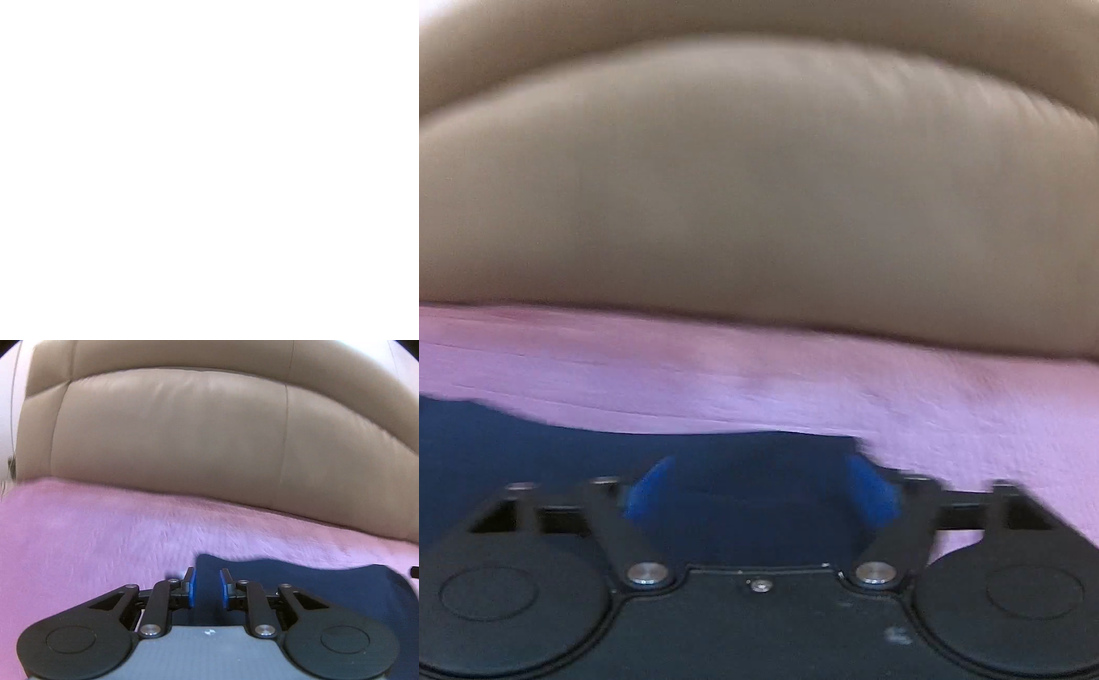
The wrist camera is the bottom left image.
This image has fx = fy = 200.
From where the picture was taken, the pink cover located at 104,536 is about 29.6 cm away.
Relative to the camera, the spot at pixel 139,402 sits at a depth of 37.6 cm.
Of the two, the spot at pixel 189,458 and the spot at pixel 257,615, the one nearest the camera is the spot at pixel 257,615.
The distance of the spot at pixel 162,503 from the pink cover located at 104,536 is about 14.7 cm.
From the lens, the spot at pixel 214,448 is about 41.2 cm away.
The spot at pixel 177,570 lies at roughly 26.1 cm from the camera.
With the spot at pixel 197,651 set to zero depth, the spot at pixel 162,503 sits at 35.5 cm.
